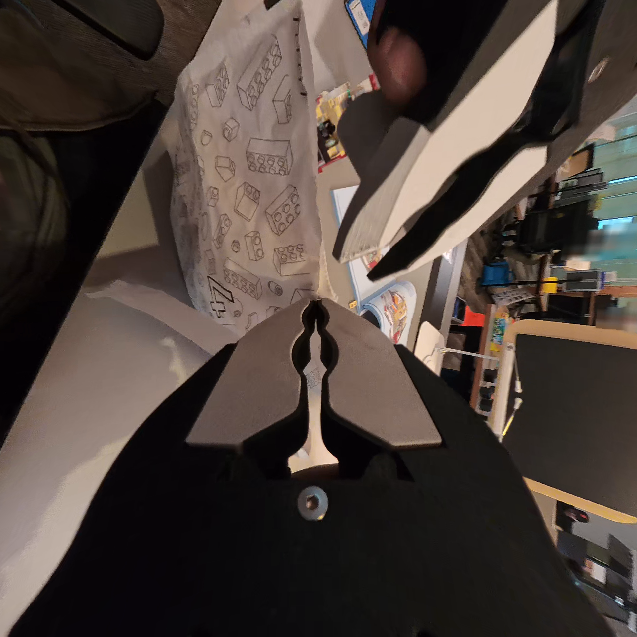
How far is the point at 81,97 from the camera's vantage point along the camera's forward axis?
305mm

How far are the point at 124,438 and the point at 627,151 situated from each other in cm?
764.9

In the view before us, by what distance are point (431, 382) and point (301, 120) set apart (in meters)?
0.12

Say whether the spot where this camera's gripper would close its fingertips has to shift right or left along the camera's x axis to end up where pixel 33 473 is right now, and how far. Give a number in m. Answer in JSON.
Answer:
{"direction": "left", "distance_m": 0.204}

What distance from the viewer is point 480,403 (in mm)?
1629

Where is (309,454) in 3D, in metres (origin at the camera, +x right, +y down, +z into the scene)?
(-0.013, 0.198, 0.388)

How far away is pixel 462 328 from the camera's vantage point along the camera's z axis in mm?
2030

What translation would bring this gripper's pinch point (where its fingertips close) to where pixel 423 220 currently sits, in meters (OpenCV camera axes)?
(0.053, -0.040, -0.011)

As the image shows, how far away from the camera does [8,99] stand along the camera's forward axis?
0.24m

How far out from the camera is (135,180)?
223 mm

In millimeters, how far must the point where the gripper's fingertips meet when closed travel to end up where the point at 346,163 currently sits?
349

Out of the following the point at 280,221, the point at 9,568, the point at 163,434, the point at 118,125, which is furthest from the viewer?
the point at 118,125

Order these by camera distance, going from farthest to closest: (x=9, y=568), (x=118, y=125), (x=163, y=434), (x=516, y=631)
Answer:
(x=118, y=125) > (x=9, y=568) > (x=163, y=434) > (x=516, y=631)

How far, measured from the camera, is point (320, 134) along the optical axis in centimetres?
30.7

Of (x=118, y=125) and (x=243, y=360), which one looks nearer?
(x=243, y=360)

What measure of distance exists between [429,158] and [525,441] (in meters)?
0.66

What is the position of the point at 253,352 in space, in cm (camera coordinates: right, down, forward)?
(-2.2, 1.2, 9.2)

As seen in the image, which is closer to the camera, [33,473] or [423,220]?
[423,220]

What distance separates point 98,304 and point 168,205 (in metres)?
0.10

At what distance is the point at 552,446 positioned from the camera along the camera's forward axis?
51.5cm

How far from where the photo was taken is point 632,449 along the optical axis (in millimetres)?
472

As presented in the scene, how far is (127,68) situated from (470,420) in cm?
135.3

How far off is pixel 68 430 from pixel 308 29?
1.654ft

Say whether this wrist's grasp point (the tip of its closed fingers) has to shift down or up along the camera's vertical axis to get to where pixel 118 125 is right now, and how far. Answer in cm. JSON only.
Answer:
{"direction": "up", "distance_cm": 24.4}

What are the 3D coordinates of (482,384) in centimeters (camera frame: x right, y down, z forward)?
(101.8, 41.0, 165.5)

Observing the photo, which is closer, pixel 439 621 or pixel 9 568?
pixel 439 621

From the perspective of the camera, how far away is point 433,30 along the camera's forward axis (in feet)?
0.27
